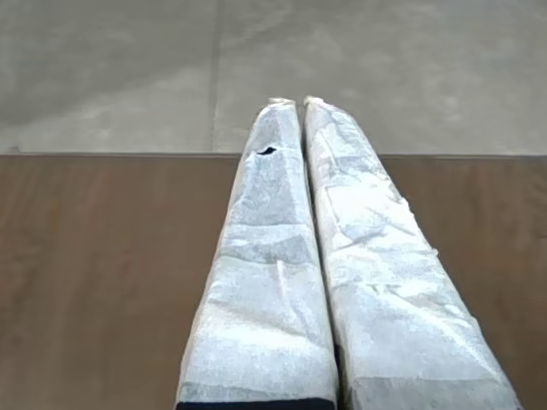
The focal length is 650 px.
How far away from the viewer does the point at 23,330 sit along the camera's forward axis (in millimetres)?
782

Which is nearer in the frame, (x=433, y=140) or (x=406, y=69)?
(x=433, y=140)

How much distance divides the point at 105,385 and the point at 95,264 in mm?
157

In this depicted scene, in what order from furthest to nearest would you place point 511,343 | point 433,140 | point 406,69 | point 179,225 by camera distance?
point 406,69, point 433,140, point 179,225, point 511,343

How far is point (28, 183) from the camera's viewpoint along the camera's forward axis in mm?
902

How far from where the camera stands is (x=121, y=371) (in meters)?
0.757

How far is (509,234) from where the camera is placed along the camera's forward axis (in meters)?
0.871

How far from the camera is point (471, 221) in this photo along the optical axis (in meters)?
0.881

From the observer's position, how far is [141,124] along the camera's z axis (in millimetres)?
965

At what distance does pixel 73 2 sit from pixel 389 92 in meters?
0.582

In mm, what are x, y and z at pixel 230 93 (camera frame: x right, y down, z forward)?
(-69, -174, 1004)

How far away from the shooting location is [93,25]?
3.584ft

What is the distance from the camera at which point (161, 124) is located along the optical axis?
966mm

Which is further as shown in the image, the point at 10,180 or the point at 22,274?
the point at 10,180

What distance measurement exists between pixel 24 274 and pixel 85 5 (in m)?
0.538

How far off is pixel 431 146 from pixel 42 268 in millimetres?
565

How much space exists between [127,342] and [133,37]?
542 mm

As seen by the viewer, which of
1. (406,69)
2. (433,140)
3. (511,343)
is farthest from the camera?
(406,69)

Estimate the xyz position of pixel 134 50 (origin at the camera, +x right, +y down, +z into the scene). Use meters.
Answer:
(-0.233, -0.257, 1.057)

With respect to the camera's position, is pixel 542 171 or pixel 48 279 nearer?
pixel 48 279

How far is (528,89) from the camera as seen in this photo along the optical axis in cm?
101.9

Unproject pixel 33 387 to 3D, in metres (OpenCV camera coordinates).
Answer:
(-0.274, 0.207, 0.745)

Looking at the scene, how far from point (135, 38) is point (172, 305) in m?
0.498
